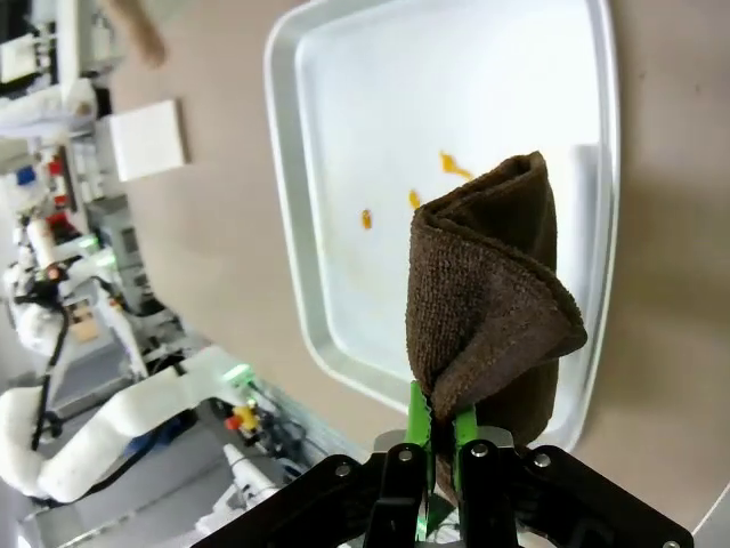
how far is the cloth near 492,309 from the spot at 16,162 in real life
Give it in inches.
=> The spot at 16,162 and the cloth near 492,309 are 234.9 inches apart.
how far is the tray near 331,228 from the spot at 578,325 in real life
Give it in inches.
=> The spot at 578,325 and the tray near 331,228 are 12.0 inches apart.
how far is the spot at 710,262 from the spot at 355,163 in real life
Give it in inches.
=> The spot at 355,163 and the spot at 710,262 are 10.8 inches apart.
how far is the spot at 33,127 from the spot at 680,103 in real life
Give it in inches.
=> The spot at 680,103 and the spot at 33,127 are 99.6 inches apart.
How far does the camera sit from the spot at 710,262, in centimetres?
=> The spot at 710,262 appears at a camera distance of 16.8 centimetres.
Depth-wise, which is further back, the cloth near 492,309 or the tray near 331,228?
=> Checking the cloth near 492,309 against the tray near 331,228, the farther from the camera turns out to be the tray.
